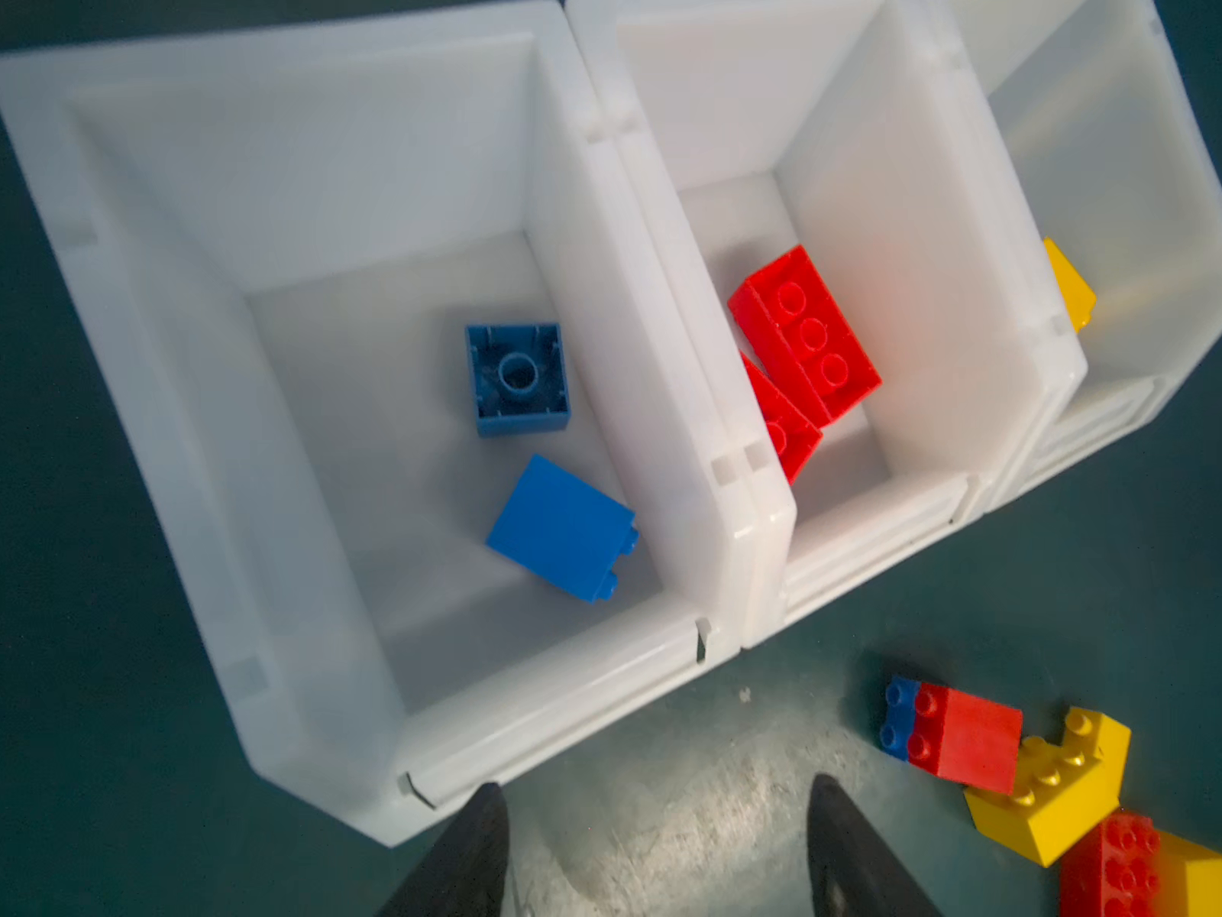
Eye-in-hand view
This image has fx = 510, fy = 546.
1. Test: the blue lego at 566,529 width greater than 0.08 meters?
No
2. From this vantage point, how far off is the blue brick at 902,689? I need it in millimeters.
Measured from the camera, the blue brick at 902,689 is 220 millimeters away.
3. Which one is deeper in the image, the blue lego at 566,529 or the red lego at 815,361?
Of the two, the red lego at 815,361 and the blue lego at 566,529, the farther is the red lego.
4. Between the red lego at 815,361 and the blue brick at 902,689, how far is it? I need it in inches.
A string stretched from the blue brick at 902,689 to the red lego at 815,361 would measure 5.3 inches.
